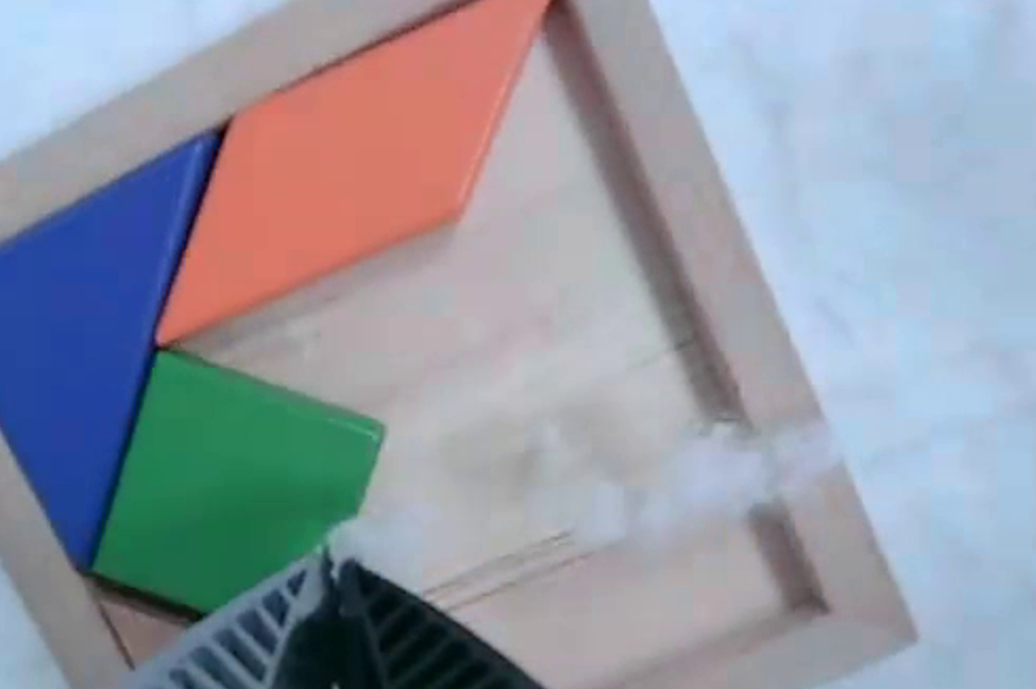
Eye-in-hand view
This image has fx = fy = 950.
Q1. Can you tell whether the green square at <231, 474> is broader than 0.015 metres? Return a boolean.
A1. True

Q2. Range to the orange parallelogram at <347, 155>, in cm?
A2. 14.4 centimetres

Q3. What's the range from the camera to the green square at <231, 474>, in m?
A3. 0.152 metres

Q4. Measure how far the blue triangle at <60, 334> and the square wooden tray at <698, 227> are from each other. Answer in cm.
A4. 10.0 centimetres

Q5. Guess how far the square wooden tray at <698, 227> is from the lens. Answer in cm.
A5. 14.5 centimetres

